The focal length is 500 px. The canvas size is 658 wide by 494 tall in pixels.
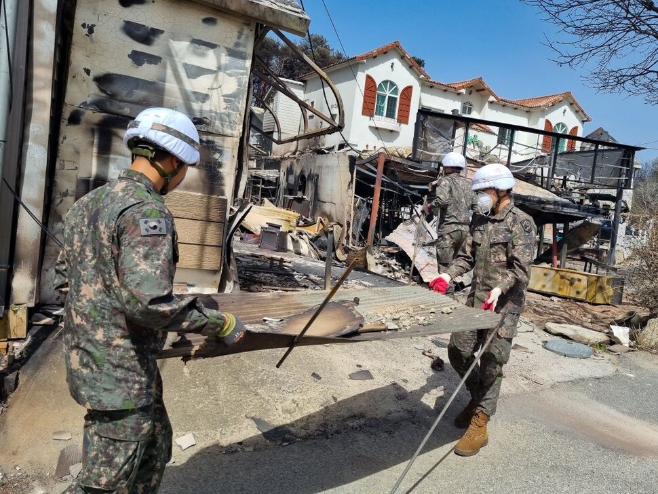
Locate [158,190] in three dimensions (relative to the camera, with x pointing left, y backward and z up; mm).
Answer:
(712, -2068, 237)

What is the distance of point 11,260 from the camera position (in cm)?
450

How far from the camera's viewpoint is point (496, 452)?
12.3 ft

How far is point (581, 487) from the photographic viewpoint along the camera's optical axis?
3342 mm

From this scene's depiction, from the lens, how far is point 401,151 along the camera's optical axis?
17.4m

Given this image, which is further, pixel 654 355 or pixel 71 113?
pixel 654 355

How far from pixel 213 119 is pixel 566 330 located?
5.85 m

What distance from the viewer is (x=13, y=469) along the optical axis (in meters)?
2.97

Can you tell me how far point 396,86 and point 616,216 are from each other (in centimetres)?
1417

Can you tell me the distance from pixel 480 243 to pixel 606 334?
15.9ft

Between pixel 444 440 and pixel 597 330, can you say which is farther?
pixel 597 330

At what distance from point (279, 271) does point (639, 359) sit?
539cm

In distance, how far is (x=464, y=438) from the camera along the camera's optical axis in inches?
145

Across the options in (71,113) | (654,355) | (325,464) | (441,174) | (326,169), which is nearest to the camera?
(325,464)

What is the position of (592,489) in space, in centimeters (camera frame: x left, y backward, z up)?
(-177, -333, -163)

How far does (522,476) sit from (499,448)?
0.39m

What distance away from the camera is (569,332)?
7.34 meters

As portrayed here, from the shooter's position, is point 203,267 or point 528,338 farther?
point 528,338

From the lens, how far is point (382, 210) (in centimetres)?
1438

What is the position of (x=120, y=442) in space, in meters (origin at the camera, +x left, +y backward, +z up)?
(0.82, -1.95, -0.77)

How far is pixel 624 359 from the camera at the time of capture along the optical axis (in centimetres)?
669

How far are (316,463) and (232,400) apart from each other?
97 centimetres

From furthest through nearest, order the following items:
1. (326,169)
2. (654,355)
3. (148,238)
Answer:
1. (326,169)
2. (654,355)
3. (148,238)
